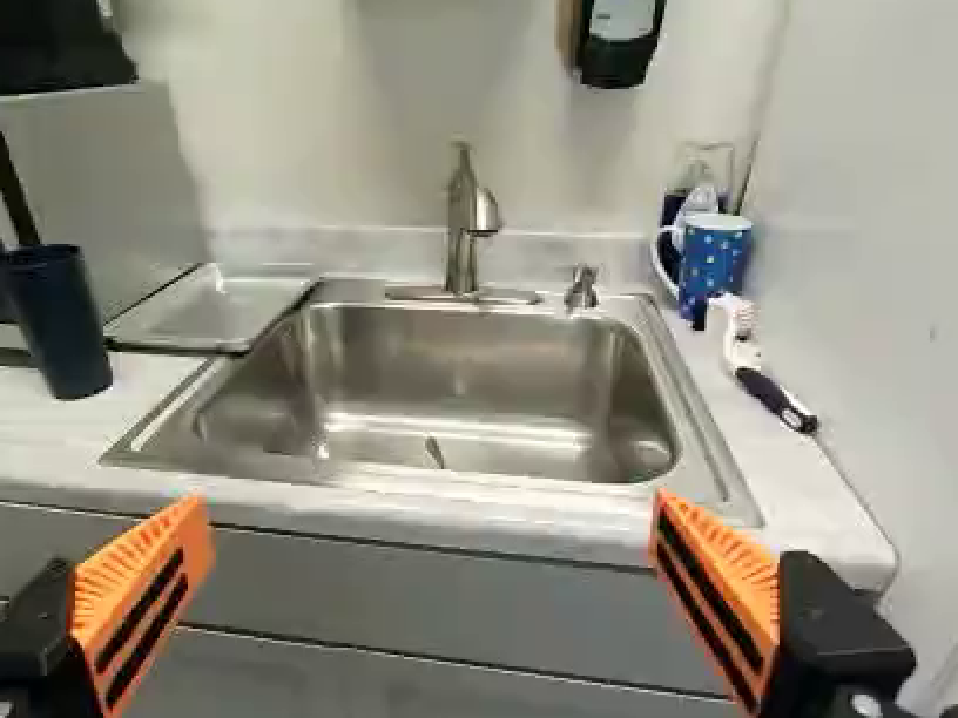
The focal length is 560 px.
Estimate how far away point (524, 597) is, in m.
0.52
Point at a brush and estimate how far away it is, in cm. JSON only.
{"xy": [752, 371], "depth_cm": 64.4}
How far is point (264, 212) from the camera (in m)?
1.02
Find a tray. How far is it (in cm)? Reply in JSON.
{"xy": [212, 308], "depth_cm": 89.7}
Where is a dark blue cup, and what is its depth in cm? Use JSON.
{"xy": [59, 322], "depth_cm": 61.0}
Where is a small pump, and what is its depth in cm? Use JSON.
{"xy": [581, 287], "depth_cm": 87.2}
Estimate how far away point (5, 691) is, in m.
0.10
